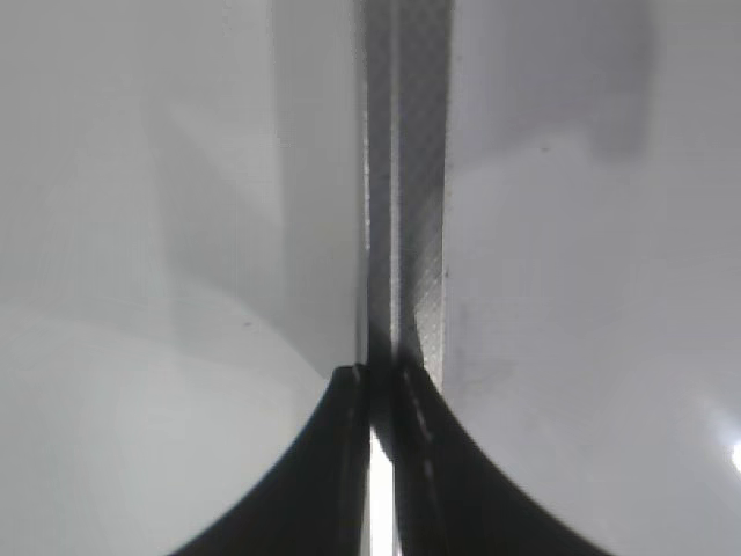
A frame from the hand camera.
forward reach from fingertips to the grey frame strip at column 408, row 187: 0.023 metres
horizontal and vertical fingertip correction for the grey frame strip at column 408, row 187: Right 0.005 metres / up 0.046 metres
